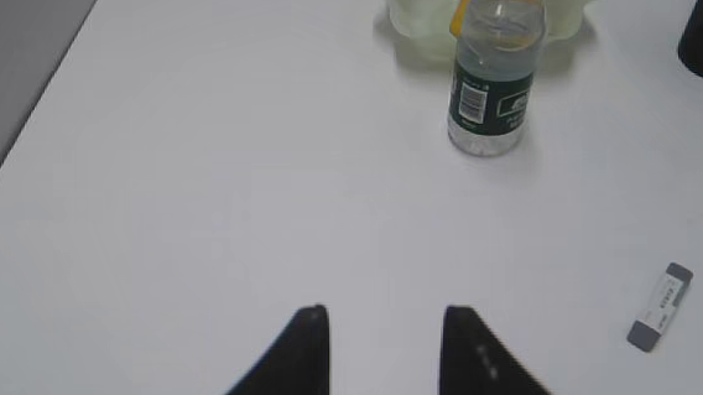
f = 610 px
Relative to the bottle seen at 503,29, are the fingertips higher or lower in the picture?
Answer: The fingertips are lower in the picture.
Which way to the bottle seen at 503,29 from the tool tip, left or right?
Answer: From what I can see, right.
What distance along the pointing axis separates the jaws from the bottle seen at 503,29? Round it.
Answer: 12 in from the fingertips.
